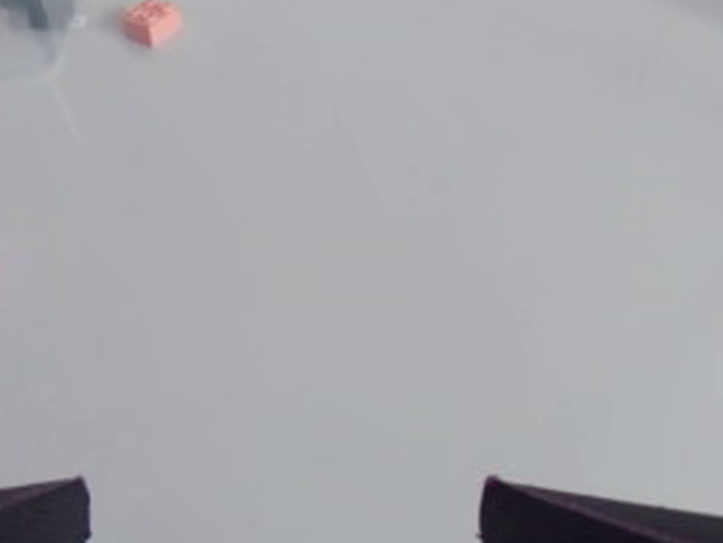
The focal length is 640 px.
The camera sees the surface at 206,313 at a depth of 319mm.
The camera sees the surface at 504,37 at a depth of 464mm.
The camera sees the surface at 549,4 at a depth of 500mm.
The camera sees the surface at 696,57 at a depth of 488mm.
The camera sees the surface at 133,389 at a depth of 293mm.
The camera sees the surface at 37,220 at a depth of 343mm.
